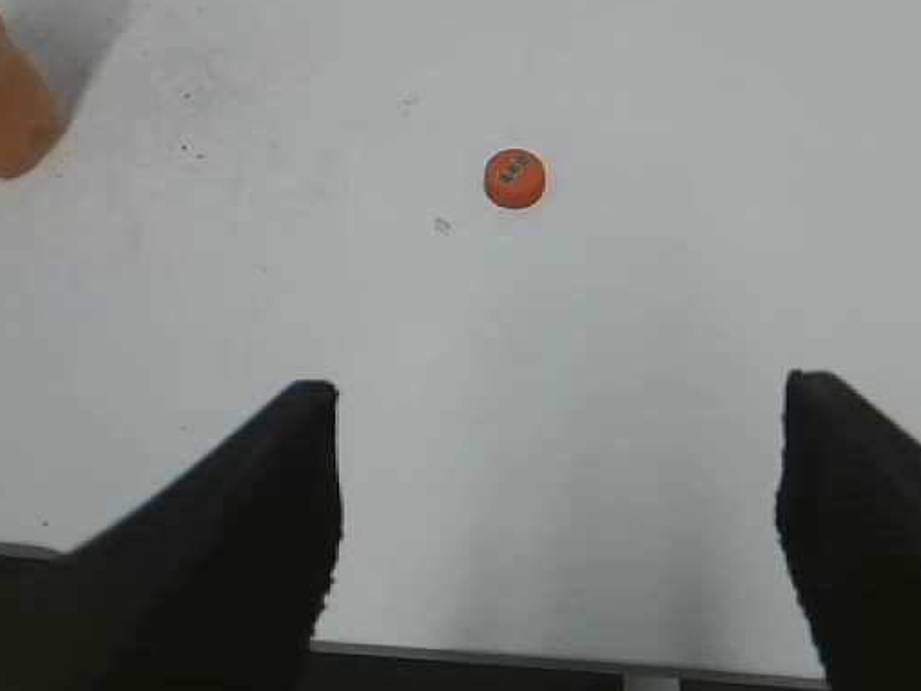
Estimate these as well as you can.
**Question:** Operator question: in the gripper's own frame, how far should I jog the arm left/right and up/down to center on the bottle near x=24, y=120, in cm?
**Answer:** 23.6 cm to the left, 3.5 cm down

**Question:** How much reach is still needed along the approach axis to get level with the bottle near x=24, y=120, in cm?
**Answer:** 29.6 cm

